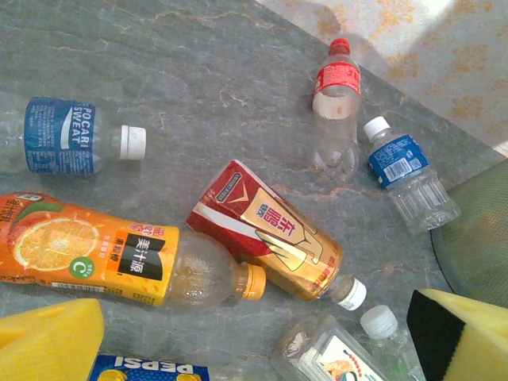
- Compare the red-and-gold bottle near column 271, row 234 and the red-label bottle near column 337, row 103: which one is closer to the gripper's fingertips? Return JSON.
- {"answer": "red-and-gold bottle"}
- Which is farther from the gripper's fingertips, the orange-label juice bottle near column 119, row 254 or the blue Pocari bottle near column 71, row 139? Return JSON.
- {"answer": "blue Pocari bottle"}
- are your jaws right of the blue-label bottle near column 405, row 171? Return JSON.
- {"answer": false}
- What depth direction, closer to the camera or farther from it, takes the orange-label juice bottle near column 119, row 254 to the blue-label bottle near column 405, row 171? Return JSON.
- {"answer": "farther"}
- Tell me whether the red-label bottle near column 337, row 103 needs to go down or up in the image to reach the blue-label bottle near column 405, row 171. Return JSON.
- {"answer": "down"}
